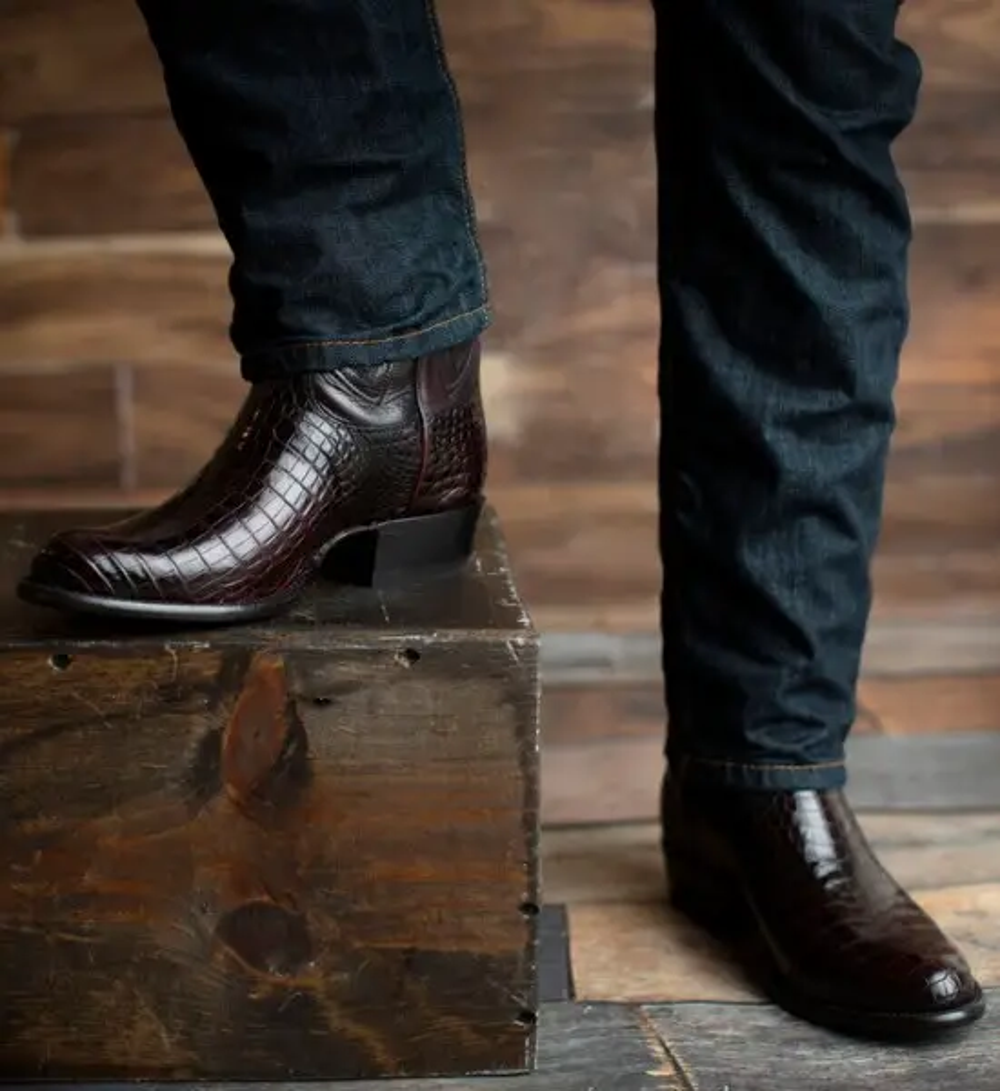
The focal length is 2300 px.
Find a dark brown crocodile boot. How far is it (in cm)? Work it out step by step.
Position in the image: (295, 499)
Edges: (30, 600), (480, 419)
Apparent span = sqrt((480 - 30)^2 + (600 - 419)^2) = 485 px
True span ≈ 30.7 cm
Distance from the camera = focal length * true span / apparent span = 2300 * 30.7 / 485 = 145.6 cm
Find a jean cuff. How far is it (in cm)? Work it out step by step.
Position in the image: (362, 348)
Edges: (240, 370), (488, 324)
Apparent span = sqrt((488 - 240)^2 + (370 - 324)^2) = 252 px
True span ≈ 15.9 cm
Distance from the camera = focal length * true span / apparent span = 2300 * 15.9 / 252 = 145.1 cm
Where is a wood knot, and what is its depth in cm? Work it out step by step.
Position in the image: (257, 730)
Edges: (239, 802), (273, 657)
Apparent span = sqrt((273 - 239)^2 + (802 - 657)^2) = 149 px
True span ≈ 9.3 cm
Distance from the camera = focal length * true span / apparent span = 2300 * 9.3 / 149 = 143.6 cm
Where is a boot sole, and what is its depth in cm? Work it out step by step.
Position in the image: (333, 564)
Edges: (24, 600), (471, 539)
Apparent span = sqrt((471 - 24)^2 + (600 - 539)^2) = 451 px
True span ≈ 29.9 cm
Distance from the camera = focal length * true span / apparent span = 2300 * 29.9 / 451 = 152.5 cm
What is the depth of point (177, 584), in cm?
140.0
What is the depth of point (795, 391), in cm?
153.1
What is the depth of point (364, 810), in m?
1.44
